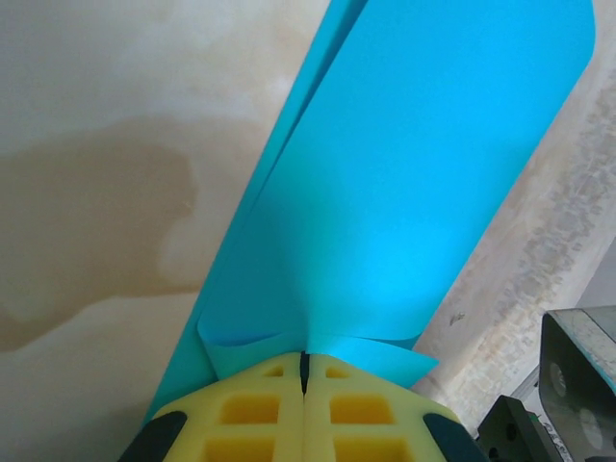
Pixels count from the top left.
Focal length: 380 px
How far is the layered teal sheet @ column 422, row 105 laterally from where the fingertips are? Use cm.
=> 2.6 right
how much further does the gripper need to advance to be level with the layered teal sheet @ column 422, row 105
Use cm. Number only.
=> 1.8
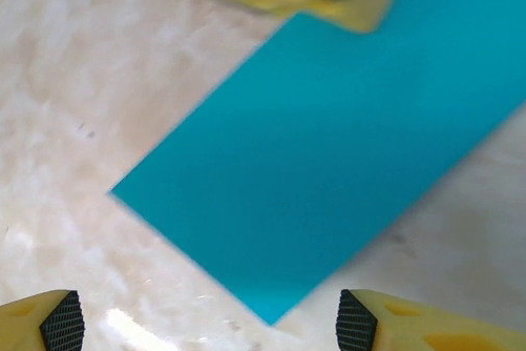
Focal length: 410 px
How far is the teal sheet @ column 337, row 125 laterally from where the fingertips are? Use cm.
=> 4.6 right
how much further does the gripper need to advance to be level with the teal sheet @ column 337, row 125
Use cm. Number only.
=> 6.9
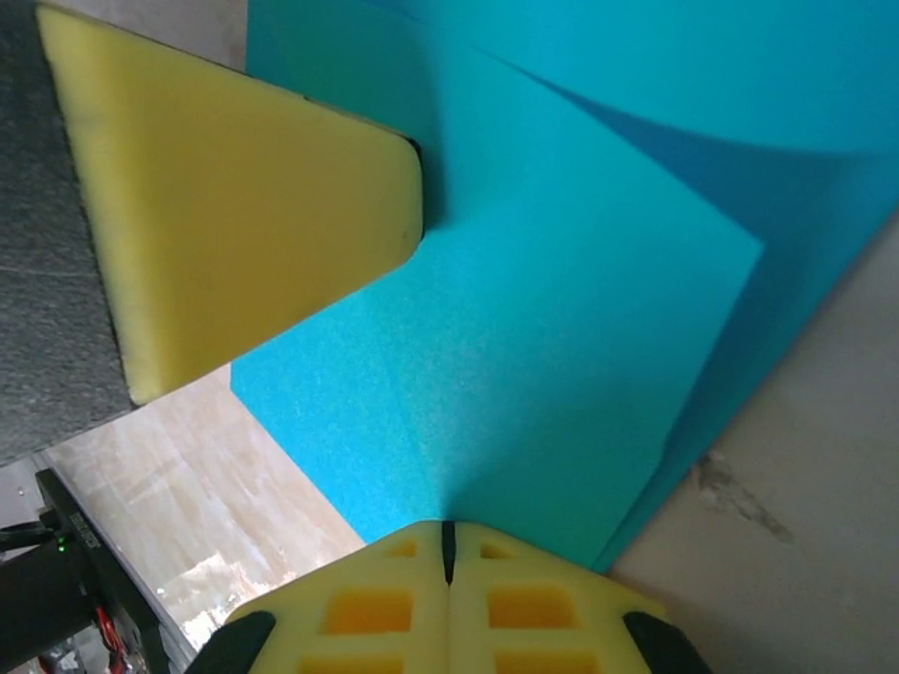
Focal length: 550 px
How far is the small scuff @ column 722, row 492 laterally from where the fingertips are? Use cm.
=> 2.9 right
